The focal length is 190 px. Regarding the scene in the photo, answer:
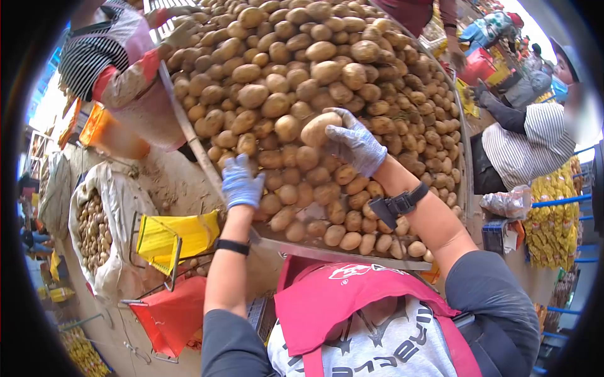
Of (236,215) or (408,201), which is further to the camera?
(236,215)

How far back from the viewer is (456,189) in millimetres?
636

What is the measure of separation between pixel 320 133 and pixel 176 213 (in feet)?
4.80

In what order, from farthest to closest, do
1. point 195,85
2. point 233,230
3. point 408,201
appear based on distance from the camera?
point 195,85 > point 233,230 > point 408,201

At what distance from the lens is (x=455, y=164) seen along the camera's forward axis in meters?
0.63

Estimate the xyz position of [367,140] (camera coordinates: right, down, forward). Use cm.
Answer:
(8.8, -7.8, 30.1)

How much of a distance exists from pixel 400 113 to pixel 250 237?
0.56 metres

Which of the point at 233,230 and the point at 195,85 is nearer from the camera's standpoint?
the point at 233,230

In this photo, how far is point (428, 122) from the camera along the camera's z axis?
0.57 m

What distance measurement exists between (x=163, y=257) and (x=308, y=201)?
2.448ft

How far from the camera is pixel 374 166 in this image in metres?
0.31

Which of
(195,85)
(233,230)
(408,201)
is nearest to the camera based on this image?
(408,201)

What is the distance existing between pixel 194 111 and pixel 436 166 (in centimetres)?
80.5

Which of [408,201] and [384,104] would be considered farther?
[384,104]

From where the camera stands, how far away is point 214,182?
0.44m

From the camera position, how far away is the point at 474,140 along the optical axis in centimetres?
60.5

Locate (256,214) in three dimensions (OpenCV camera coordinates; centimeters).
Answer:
(-14.1, 6.4, 46.7)

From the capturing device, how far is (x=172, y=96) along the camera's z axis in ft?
1.44

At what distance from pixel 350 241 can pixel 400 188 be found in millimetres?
250

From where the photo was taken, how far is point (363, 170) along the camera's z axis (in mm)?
329

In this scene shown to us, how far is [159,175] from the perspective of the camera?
4.121 feet

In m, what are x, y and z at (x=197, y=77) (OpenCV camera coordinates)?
(-0.334, -0.318, 0.414)

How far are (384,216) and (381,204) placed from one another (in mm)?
22
